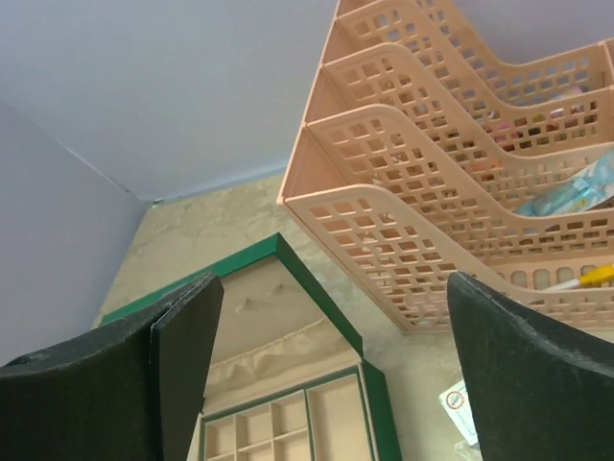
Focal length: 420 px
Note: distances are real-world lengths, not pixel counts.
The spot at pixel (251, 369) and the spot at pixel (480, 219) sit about 12.0 inches from each other.
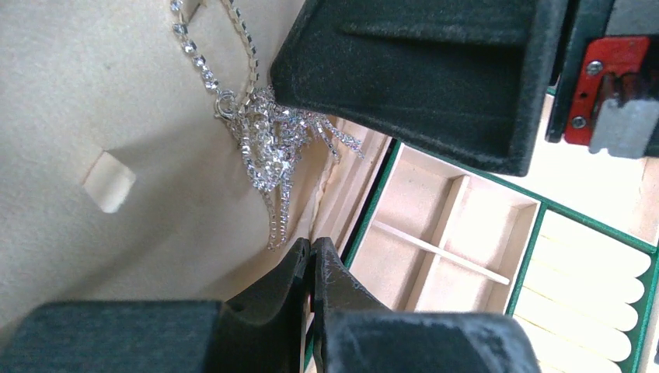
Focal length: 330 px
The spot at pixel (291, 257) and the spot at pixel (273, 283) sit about 0.9 inches from each other.
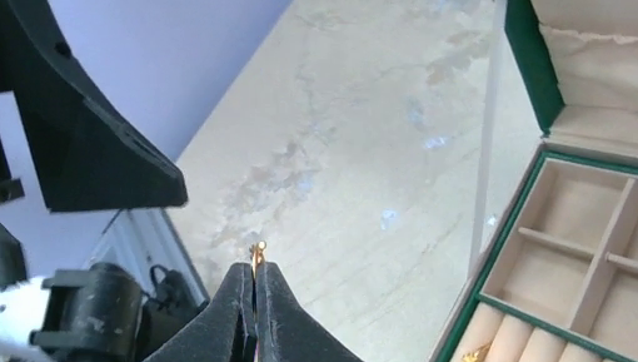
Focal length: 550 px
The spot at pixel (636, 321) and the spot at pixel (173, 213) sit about 20.1 inches from each other.
